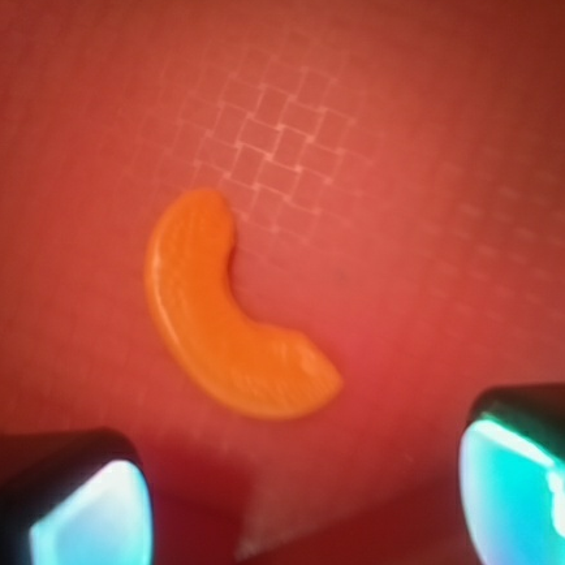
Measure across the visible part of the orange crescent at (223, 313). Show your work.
Physical span ≈ 5.7 cm
Edge pixels: (160, 218), (292, 418)
Span in pixels = √((292 − 160)² + (418 − 218)²) = 240 px
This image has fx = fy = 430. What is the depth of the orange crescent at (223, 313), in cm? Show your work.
Depth = focal length × physical span ÷ span in pixels = 430 × 5.7 ÷ 240 = 10.2 cm
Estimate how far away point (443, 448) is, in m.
0.111
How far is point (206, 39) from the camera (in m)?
0.111
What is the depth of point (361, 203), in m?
0.110
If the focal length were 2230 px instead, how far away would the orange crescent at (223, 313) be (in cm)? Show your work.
Depth = focal length × physical span ÷ span in pixels = 2230 × 5.7 ÷ 240 = 53.0 cm
